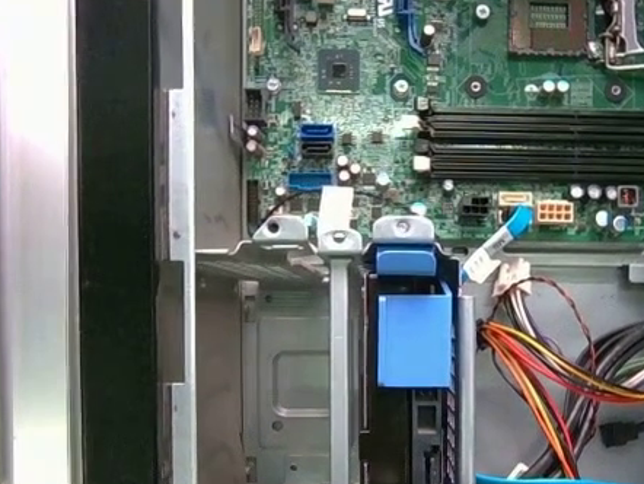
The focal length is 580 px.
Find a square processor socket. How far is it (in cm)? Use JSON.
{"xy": [547, 6], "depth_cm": 30.1}
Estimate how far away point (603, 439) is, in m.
0.324
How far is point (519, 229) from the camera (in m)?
0.259
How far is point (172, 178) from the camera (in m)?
0.150
